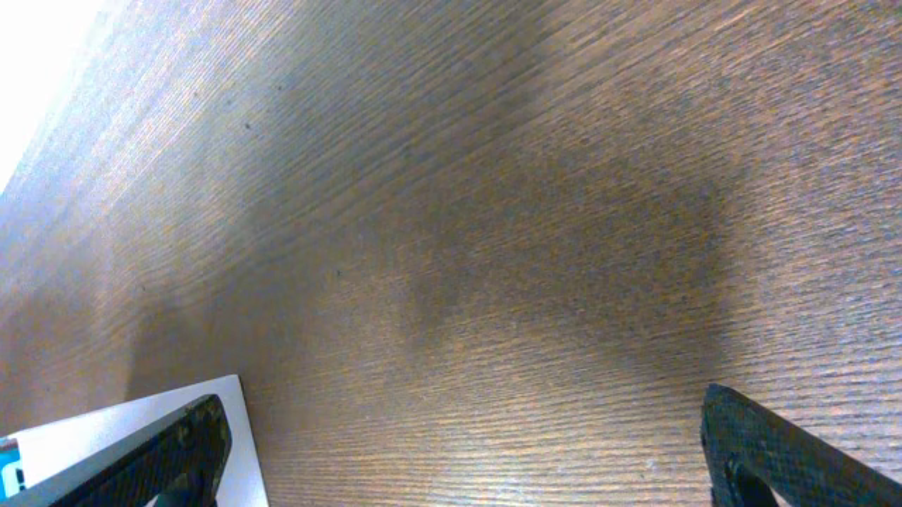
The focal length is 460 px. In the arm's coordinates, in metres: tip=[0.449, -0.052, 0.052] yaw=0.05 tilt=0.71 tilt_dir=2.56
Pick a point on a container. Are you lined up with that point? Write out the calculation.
Container: pixel (113, 421)
Spot straight below the gripper: (558, 357)
Offset right in the image ≈ -0.187 m
Offset up in the image ≈ -0.047 m
Image right, in the arm's axes = (cos(yaw), sin(yaw)) = (cos(0.05), sin(0.05)) = (0.999, 0.050)
Image up, in the arm's axes = (-sin(yaw), cos(yaw)) = (-0.050, 0.999)
Move = offset right × image right + offset up × image up = -0.187 × (0.999, 0.050) + (-0.047) × (-0.050, 0.999) = (-0.184, -0.056) m
New position = tip + move = (0.449, -0.052) + (-0.184, -0.056) = (0.265, -0.108) m
Length of the move = √((-0.184)² + (-0.056)²) = 0.192 m
Lined up (within 0.02 m)? 0.192 ≥ 0.02, so no
